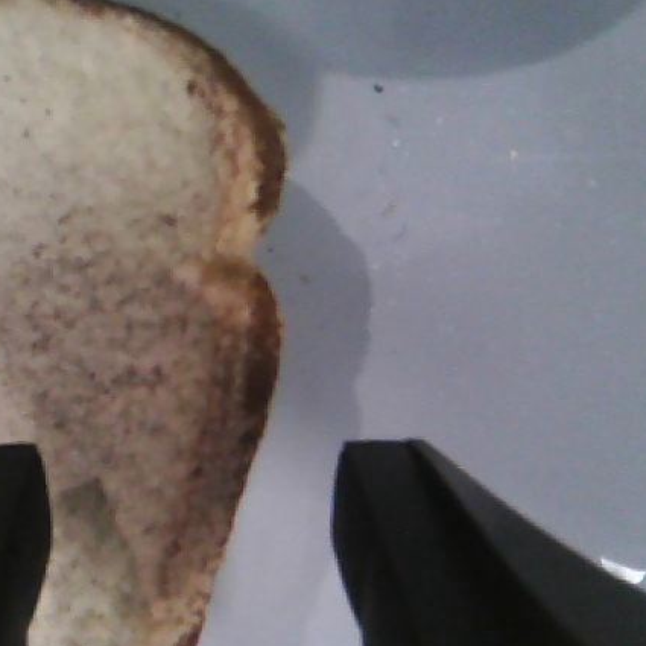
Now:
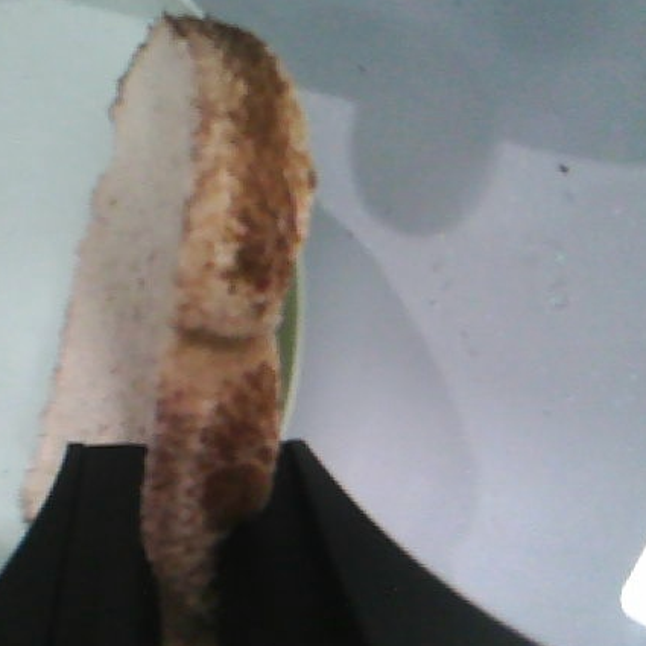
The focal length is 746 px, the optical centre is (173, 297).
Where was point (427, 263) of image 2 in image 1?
hidden
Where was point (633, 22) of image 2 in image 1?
out of view
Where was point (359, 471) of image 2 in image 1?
hidden
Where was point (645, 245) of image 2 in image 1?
[469, 158]
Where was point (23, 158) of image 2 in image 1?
out of view
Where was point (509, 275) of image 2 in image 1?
[345, 209]
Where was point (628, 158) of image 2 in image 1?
[442, 72]
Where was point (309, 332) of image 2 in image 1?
hidden
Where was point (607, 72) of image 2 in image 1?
out of view
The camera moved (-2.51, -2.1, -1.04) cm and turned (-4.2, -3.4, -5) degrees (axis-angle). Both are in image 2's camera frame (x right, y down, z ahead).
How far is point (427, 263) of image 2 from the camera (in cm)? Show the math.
In image 1: hidden, so can't triangulate
Depth by eye ≈ 16.7 cm
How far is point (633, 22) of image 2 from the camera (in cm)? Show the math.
In image 1: out of view, so can't triangulate
Depth by eye ≈ 14.3 cm
